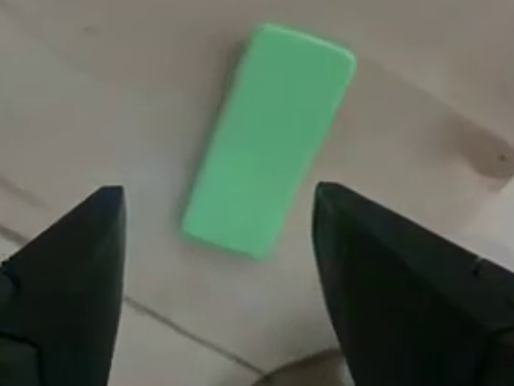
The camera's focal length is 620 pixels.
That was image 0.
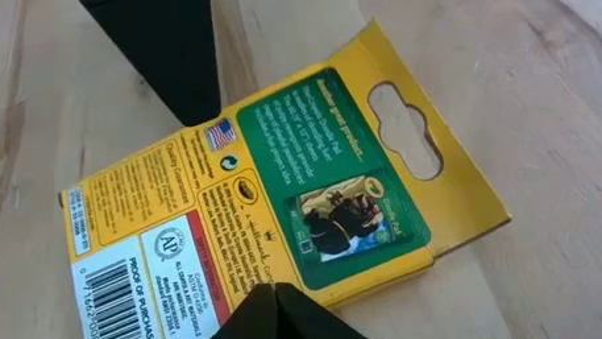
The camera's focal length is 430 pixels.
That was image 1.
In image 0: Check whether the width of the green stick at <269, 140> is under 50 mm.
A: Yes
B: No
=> A
